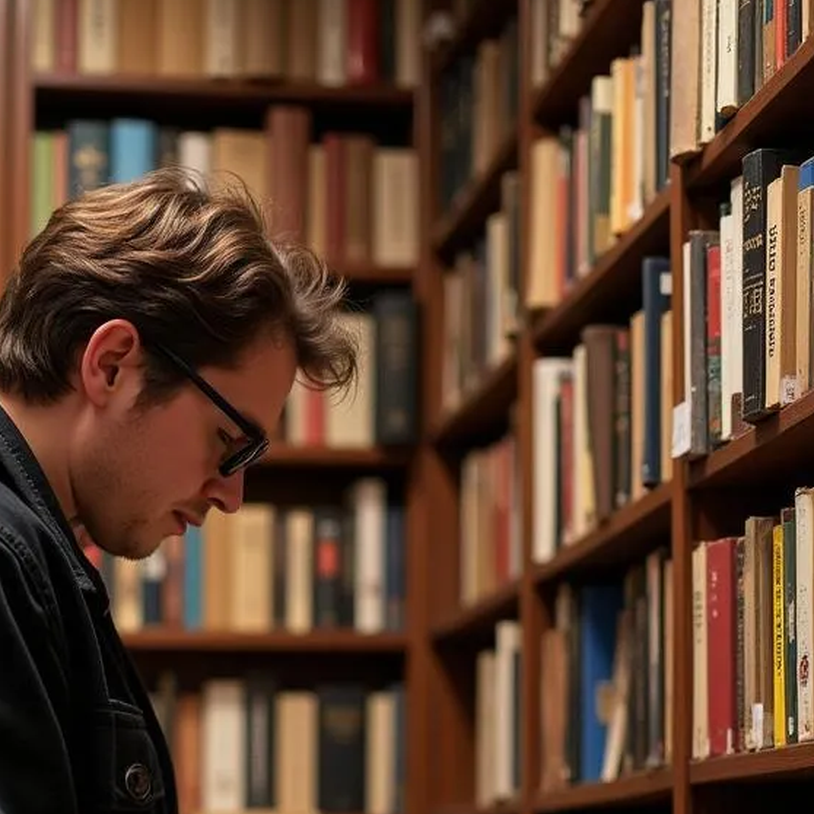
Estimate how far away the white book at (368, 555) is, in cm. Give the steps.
Edges: (369, 479), (368, 633)
Real size ~ 28.3 cm
Apparent size = sqrt((369 - 368)**2 + (633 - 479)**2) = 154 px
Focal length ~ 1920 px
Depth = focal length * real size / apparent size = 1920 * 28.3 / 154 = 352.8 cm
